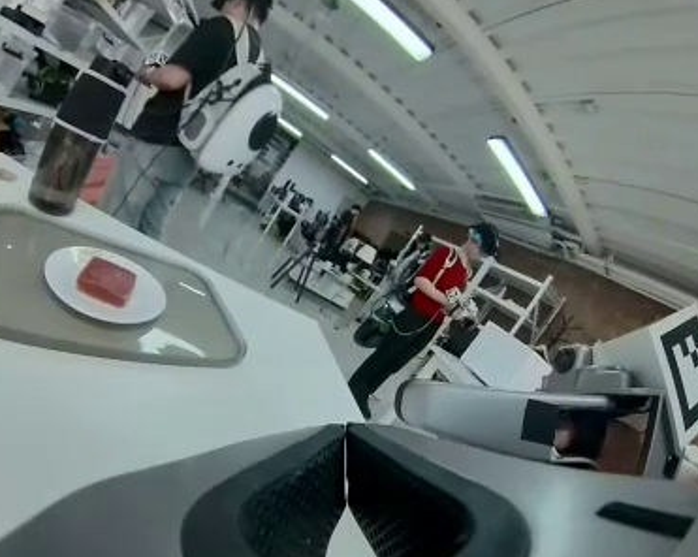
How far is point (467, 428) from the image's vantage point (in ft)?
0.388

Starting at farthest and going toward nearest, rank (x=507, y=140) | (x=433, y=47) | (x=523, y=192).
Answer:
(x=523, y=192) → (x=507, y=140) → (x=433, y=47)

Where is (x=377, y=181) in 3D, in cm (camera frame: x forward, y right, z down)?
(504.8, 51.8, -177.8)

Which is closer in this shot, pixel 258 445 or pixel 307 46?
pixel 258 445

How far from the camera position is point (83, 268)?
0.285 m

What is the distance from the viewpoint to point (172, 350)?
0.937 ft

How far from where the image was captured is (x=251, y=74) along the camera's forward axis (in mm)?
918

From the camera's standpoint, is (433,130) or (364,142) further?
(364,142)

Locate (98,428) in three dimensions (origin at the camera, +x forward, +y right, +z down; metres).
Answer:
(0.159, -0.190, 0.114)

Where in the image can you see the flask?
(61, 168)

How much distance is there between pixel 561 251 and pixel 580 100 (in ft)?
7.458

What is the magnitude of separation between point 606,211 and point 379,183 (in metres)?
3.597

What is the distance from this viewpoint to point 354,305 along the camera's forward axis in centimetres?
402.7

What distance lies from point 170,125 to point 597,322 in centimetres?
421.7

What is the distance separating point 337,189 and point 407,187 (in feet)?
4.258

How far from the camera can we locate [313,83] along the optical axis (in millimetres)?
4181

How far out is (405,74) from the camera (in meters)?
2.833

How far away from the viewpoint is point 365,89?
3.338 metres
